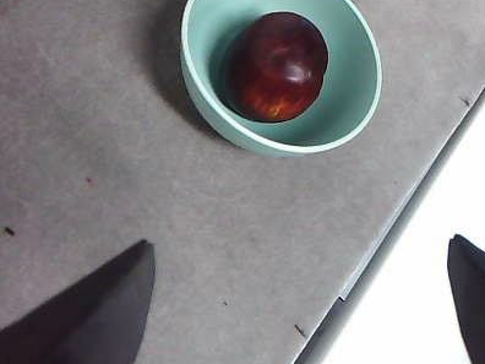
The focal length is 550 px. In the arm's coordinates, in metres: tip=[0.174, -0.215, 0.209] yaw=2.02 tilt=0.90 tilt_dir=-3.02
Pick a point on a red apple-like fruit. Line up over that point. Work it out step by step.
Red apple-like fruit: pixel (276, 60)
Going straight down, the gripper lands at: (163, 342)
Gap right in the image ≈ 0.036 m
Gap up in the image ≈ 0.141 m
Image right, in the arm's axes = (cos(yaw), sin(yaw)) = (cos(2.02), sin(2.02)) = (-0.434, 0.901)
Image up, in the arm's axes = (-sin(yaw), cos(yaw)) = (-0.901, -0.434)
Move = gap right × image right + gap up × image up = 0.036 × (-0.434, 0.901) + 0.141 × (-0.901, -0.434) = (-0.143, -0.029) m
Goal = tip + move = (0.174, -0.215) + (-0.143, -0.029) = (0.031, -0.244) m
Distance to move = √((-0.143)² + (-0.029)²) = 0.146 m
Lined up before the move (within 0.02 m)? 0.146 ≥ 0.02, so no
